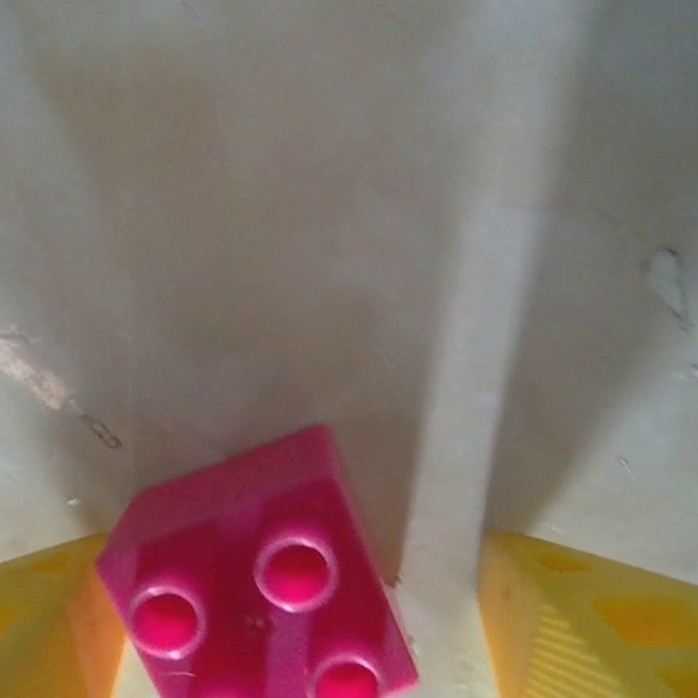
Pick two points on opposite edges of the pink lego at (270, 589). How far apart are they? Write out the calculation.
True size ≈ 2.9 cm
Edges: (132, 639), (369, 554)
Size in pixels = sqrt((369 - 132)^2 + (639 - 554)^2) = 252 px
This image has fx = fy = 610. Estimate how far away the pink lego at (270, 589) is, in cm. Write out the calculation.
Depth = focal length * true size / size in pixels = 610 * 2.9 / 252 = 7.0 cm
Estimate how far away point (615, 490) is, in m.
0.09
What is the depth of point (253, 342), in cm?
8.8
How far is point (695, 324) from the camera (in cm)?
8.9
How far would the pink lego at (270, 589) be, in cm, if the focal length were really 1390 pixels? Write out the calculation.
Depth = focal length * true size / size in pixels = 1390 * 2.9 / 252 = 16.0 cm
